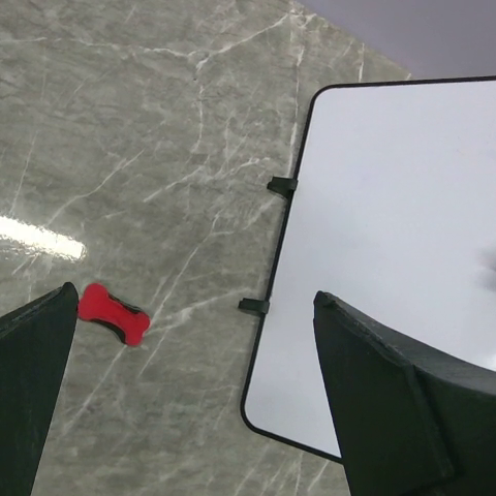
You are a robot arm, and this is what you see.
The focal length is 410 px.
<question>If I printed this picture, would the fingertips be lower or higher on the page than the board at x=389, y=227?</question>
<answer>Lower.</answer>
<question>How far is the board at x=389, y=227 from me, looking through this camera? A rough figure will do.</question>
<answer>43 cm.</answer>
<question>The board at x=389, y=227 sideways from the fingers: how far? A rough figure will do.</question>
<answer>Right 19 cm.</answer>
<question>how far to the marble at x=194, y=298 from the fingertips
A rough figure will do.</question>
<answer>30 cm.</answer>
